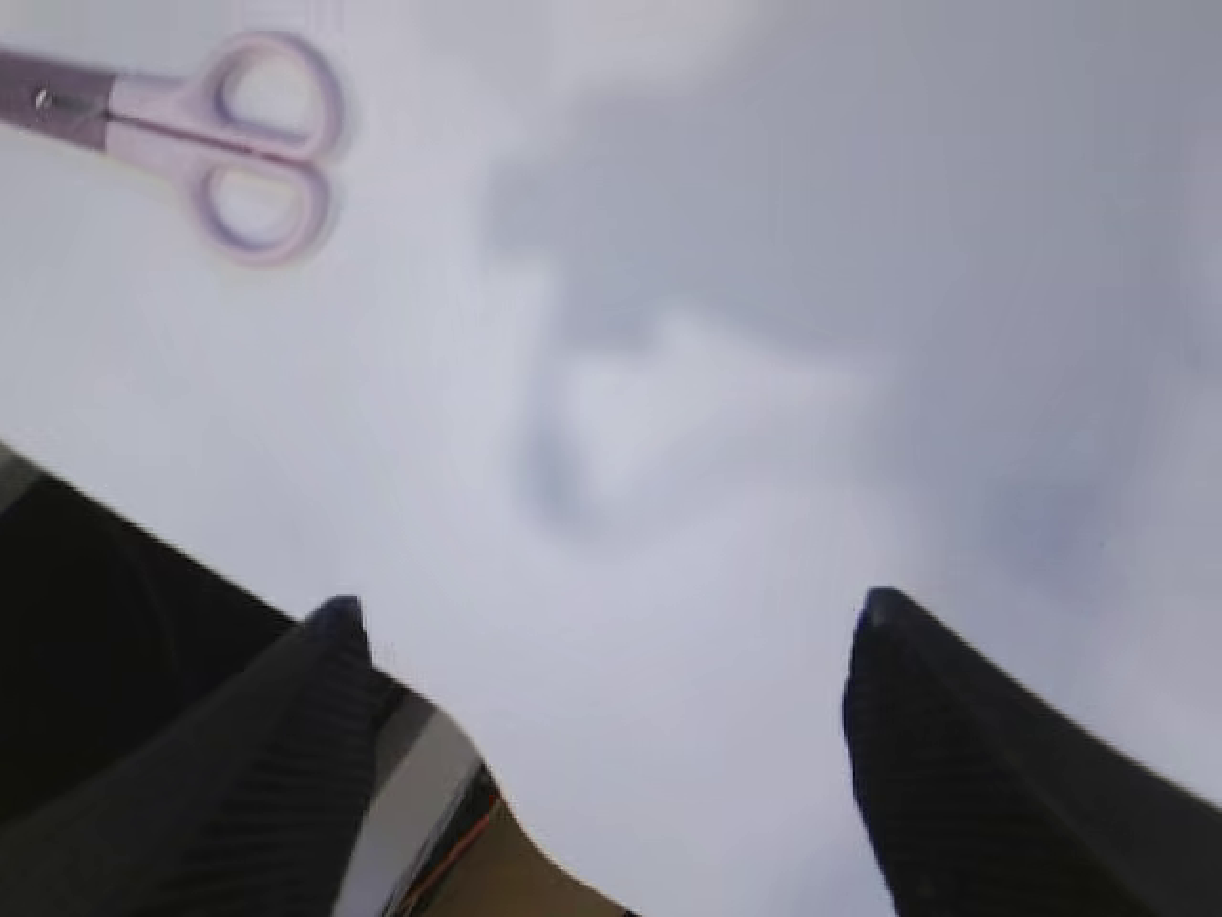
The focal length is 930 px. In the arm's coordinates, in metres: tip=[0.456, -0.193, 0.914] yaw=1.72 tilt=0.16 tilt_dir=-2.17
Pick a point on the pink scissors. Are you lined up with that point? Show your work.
Pink scissors: pixel (209, 123)
Going straight down, the gripper lands at: (654, 376)
Offset right in the image ≈ -0.110 m
Offset up in the image ≈ 0.060 m
Image right, in the arm's axes = (cos(yaw), sin(yaw)) = (cos(1.72), sin(1.72)) = (-0.149, 0.989)
Image up, in the arm's axes = (-sin(yaw), cos(yaw)) = (-0.989, -0.149)
Move = offset right × image right + offset up × image up = -0.110 × (-0.149, 0.989) + 0.060 × (-0.989, -0.149) = (-0.043, -0.118) m
Target = tip + move = (0.456, -0.193) + (-0.043, -0.118) = (0.413, -0.311) m
Distance to move = √((-0.043)² + (-0.118)²) = 0.126 m
Lined up (within 0.02 m)? 0.126 ≥ 0.02, so no
